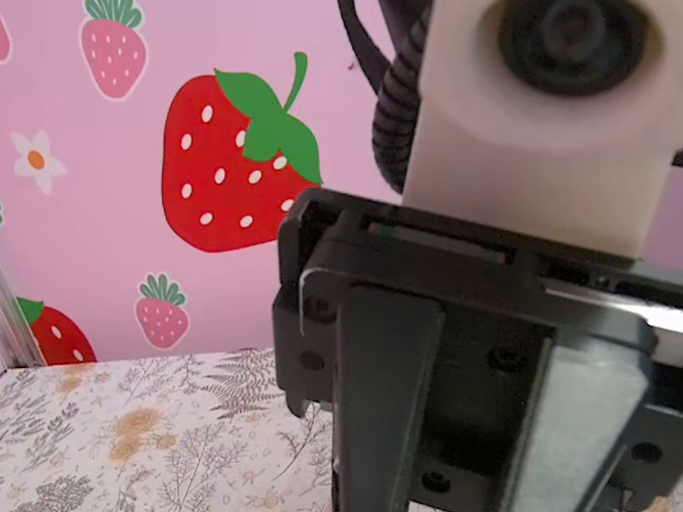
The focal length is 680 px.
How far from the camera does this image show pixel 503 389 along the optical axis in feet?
0.472

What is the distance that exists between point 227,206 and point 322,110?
0.465 ft

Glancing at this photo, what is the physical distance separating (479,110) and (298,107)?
58.9 cm

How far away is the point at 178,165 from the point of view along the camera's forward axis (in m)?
0.735

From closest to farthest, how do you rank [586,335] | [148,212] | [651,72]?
[651,72] → [586,335] → [148,212]

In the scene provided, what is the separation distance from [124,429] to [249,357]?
0.475 feet

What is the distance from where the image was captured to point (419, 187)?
0.155m

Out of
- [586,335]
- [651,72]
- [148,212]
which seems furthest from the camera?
[148,212]

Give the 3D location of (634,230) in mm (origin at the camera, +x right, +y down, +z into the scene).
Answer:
(60, -4, 141)

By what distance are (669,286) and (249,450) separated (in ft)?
1.547

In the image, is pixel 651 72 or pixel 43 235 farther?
pixel 43 235

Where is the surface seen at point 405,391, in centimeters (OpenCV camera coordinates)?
(1.2, 2.4, 12.4)

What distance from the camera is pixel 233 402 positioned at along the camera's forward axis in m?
0.639

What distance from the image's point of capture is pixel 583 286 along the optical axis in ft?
0.476

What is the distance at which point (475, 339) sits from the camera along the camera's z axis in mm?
139

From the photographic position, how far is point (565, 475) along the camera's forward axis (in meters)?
0.114

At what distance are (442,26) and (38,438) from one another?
0.659 m

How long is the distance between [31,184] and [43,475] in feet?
1.057

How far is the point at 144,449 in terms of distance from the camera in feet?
1.961

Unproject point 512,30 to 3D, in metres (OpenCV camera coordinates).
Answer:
(0.023, -0.027, 0.098)

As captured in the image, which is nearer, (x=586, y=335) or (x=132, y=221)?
(x=586, y=335)

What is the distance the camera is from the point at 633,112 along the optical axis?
0.102 meters
